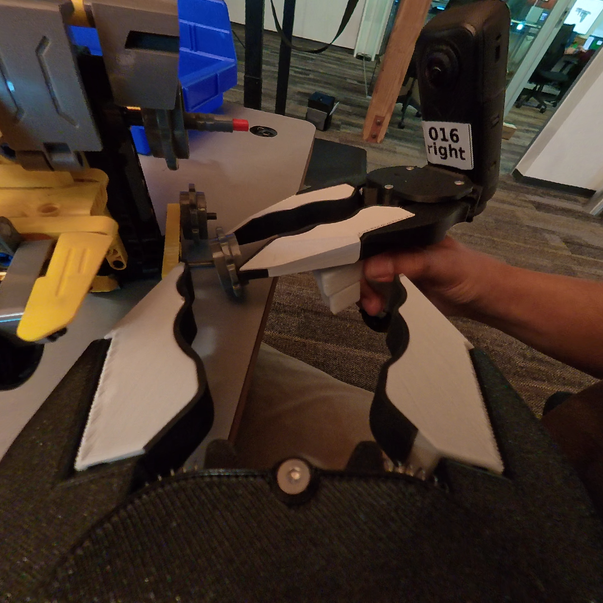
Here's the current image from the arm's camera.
> I'm checking: point (x=146, y=242) further than 11 inches from the camera? Answer yes or no.
no
> From where this photo was taken, how far away is point (x=398, y=255)? Tell me briefly.
Somewhere near 6.7 inches.
> Say the depth of point (x=586, y=224). Answer in a sentence.
Its depth is about 81.9 inches.
> At what distance from the camera does point (x=543, y=323) appear? Tell me briefly.
Maybe 8.7 inches.
> Tell me whether point (x=360, y=171) is closer to the camera than point (x=592, y=7). Answer yes or no.
yes
